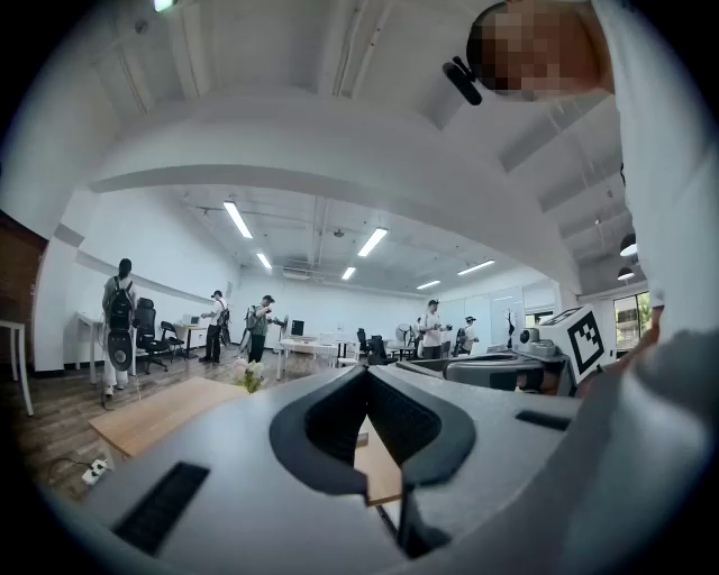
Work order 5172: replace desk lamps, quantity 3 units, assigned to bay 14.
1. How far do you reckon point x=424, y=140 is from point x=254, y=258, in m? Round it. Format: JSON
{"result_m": 6.0}
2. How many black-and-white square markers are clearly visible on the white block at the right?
One marker
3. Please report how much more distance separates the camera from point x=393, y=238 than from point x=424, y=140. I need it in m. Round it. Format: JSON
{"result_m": 3.0}
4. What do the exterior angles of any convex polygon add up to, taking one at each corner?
360 degrees
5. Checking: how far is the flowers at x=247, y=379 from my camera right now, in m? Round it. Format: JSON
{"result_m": 0.6}
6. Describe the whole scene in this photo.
A wide fisheye view shows a bright white room with a wood-look floor, desks and office chairs. Several people are standing around the room, and a person in white is close to the camera on the right with their face blurred out. Grey gripper parts with dark jaws fill the foreground.
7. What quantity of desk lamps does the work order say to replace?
3 units
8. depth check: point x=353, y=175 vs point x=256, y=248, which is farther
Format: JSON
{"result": "point x=256, y=248"}
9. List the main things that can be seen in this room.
People, desks, office chairs, ceiling lights, a wooden tabletop, flowers, a power strip, a gripper
